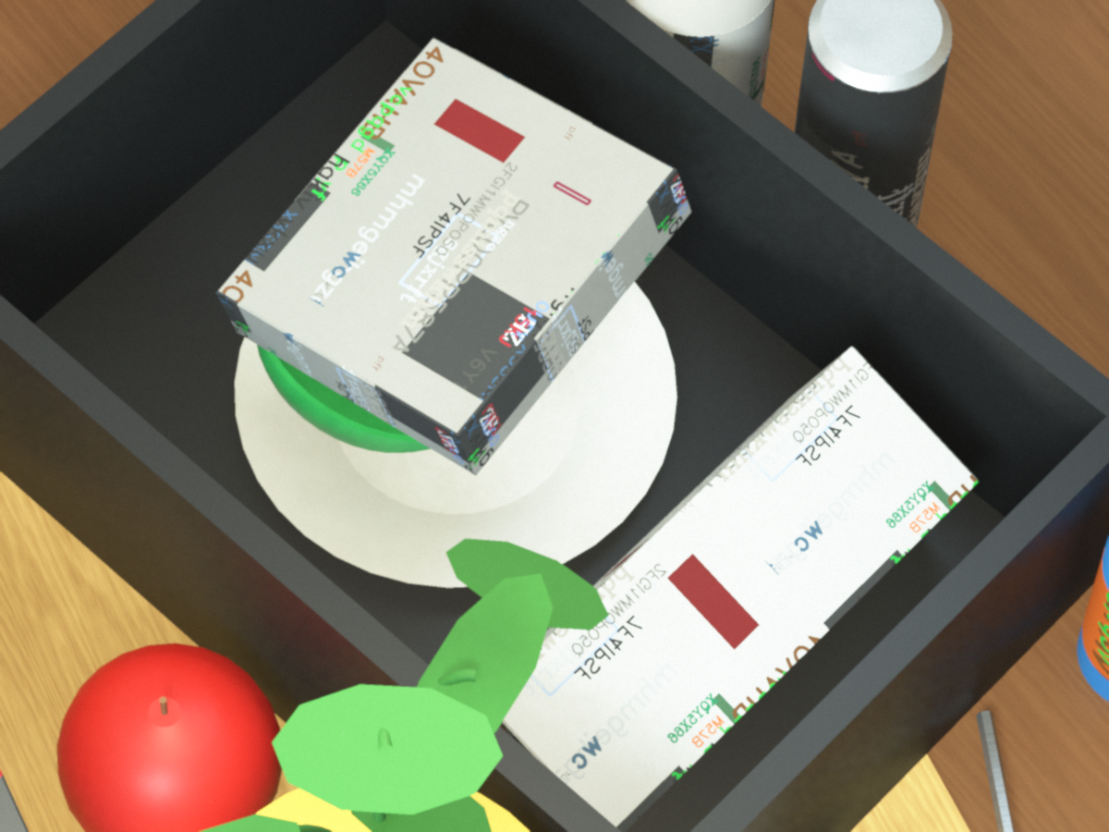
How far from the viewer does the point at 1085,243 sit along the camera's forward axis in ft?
5.64

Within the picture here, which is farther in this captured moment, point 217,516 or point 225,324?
point 225,324

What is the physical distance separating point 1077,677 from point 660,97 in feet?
0.87

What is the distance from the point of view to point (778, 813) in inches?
58.62

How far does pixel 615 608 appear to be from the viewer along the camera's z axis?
1539mm

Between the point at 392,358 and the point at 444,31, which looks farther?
the point at 444,31

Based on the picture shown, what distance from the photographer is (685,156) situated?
1.65m

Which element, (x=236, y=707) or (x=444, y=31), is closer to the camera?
(x=236, y=707)

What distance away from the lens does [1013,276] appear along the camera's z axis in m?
1.71

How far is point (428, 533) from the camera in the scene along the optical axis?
163.5 cm

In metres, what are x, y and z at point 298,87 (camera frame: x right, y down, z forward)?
(-0.101, -0.130, 1.734)

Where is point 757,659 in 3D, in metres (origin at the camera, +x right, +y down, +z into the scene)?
(0.072, 0.086, 1.548)

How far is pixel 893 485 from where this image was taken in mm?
1579

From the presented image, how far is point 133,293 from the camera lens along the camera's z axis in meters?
1.69

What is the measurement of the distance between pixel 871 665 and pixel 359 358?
21.9 centimetres

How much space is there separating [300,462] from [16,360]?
0.14 meters

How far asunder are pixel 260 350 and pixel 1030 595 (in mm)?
298
